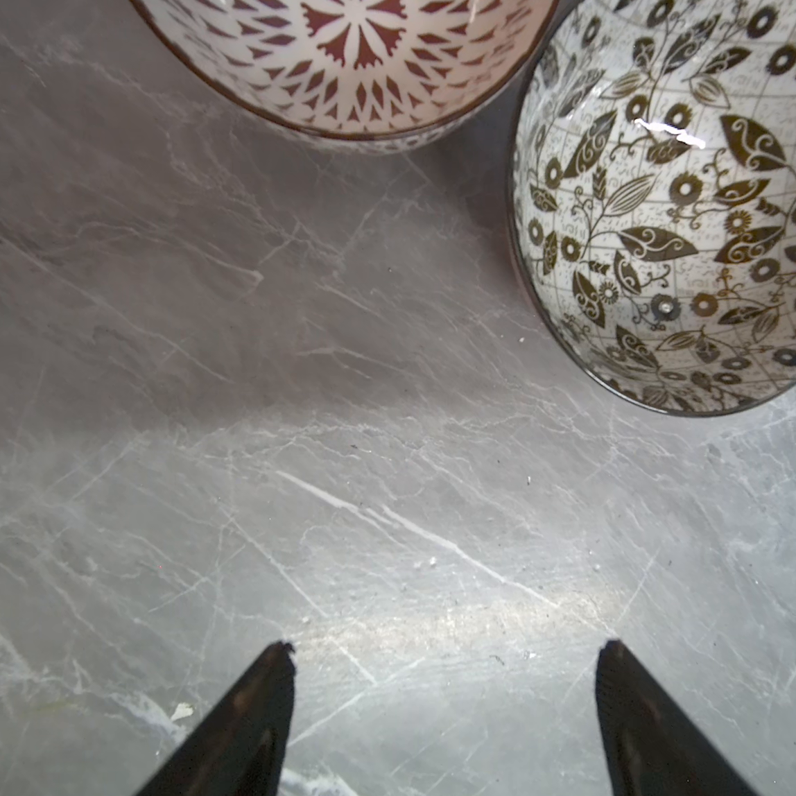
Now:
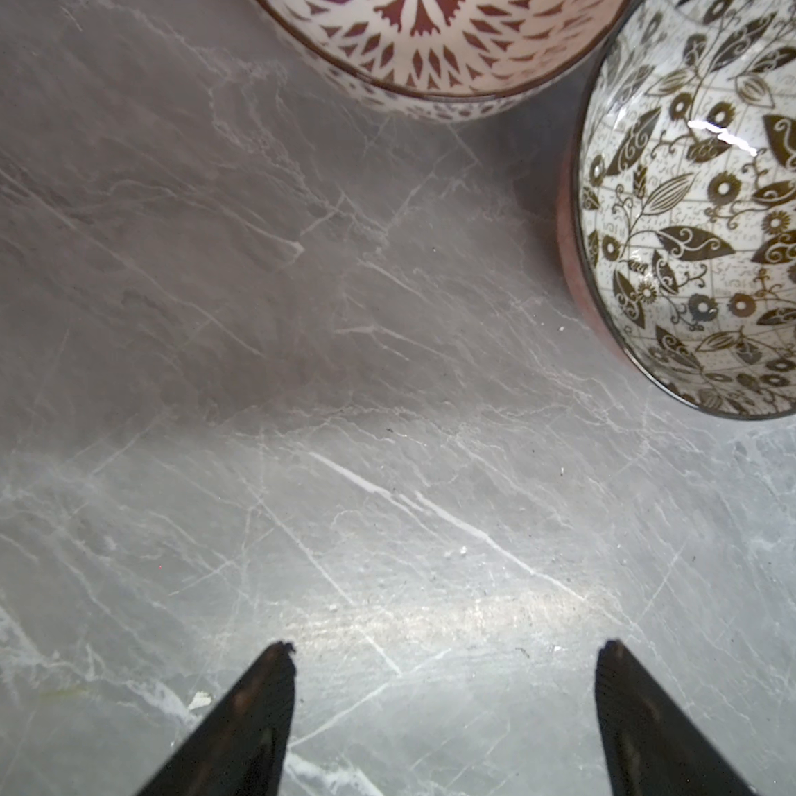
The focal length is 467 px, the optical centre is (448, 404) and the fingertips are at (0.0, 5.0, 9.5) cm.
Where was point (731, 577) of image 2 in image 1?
[711, 580]
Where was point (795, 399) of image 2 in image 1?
[744, 396]
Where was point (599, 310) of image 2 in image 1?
[542, 318]
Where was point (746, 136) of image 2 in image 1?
[705, 137]
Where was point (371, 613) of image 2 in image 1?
[344, 624]
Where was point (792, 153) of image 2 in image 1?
[751, 152]
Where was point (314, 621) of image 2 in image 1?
[288, 633]
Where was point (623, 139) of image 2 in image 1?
[579, 141]
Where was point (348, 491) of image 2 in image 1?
[316, 507]
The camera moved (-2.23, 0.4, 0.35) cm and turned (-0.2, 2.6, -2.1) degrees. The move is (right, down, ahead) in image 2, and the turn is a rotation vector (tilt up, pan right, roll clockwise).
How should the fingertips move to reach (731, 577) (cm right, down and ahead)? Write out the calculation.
In image 1: (711, 580)
Lens distortion: small
With the camera's turn undone = (711, 580) rotated by (0.2, -2.6, 2.1) degrees = (677, 583)
Parallax in x = 677 - 731 = -54 px
Pixels from centre = 677 - 448 = 229 px
Depth = (focal length * move right - pixels from centre * move ahead) / parallax = (467 * (-2.23) - 229 * 0.35) / (-54) = (-1041.41 - 80.15) / (-54) = -1121.56 / (-54) = 20.8 cm
Right of the camera: about 12.7 cm
Down from the camera: about 7.2 cm
From the fingertips = (right, down, depth) - fingertips = (12.7, 7.2, 20.8) - (0.0, 5.0, 9.5) = (12.7, 2.2, 11.3) cm
Between the fingers? no
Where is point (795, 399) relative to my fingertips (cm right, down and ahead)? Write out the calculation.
In image 1: (744, 396)
Lens distortion: small
With the camera's turn undone = (744, 396) rotated by (0.2, -2.6, 2.1) degrees = (715, 405)
Parallax in x = 715 - 795 = -80 px
Pixels from centre = 715 - 448 = 267 px
Depth = (focal length * move right - pixels from centre * move ahead) / parallax = (467 * (-2.23) - 267 * 0.35) / (-80) = (-1041.41 - 93.45) / (-80) = -1134.86 / (-80) = 14.2 cm
Right of the camera = (x - centre x) * depth / focal length = (795 - 448) * 14.2 / 467 = 10.6 cm
Down from the camera = (y - centre y) * depth / focal length = (399 - 404) * 14.2 / 467 = -0.2 cm
From the fingertips = (right, down, depth) - fingertips = (10.6, -0.2, 14.2) - (0.0, 5.0, 9.5) = (10.6, -5.2, 4.7) cm
Between the fingers? no
